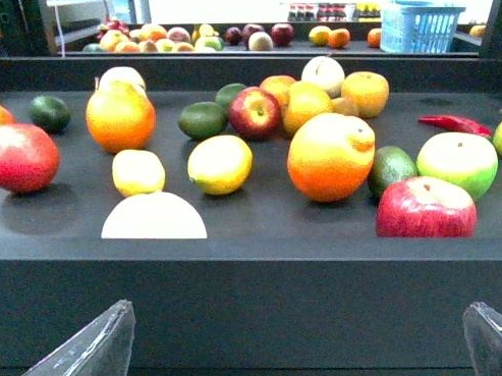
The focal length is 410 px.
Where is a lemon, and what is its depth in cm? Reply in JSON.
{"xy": [220, 162], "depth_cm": 46.1}
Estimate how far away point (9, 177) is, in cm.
45.8
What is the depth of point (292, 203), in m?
0.46
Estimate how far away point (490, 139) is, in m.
0.63
